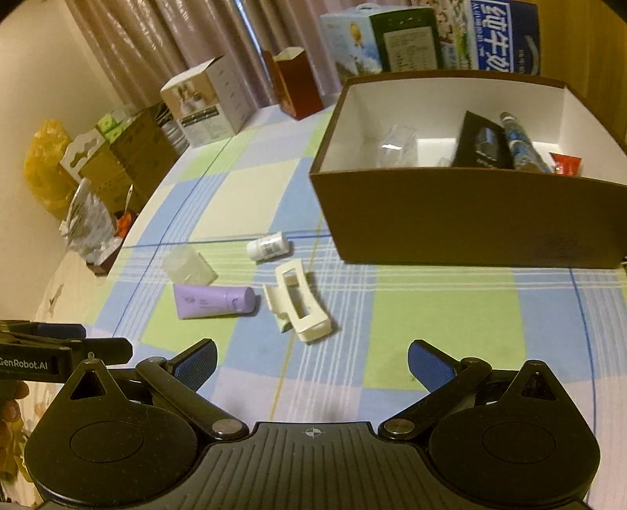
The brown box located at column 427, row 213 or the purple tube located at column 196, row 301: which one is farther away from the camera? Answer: purple tube
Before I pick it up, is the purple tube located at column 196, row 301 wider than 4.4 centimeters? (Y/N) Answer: N.
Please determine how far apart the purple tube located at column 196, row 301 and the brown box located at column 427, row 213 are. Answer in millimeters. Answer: 260
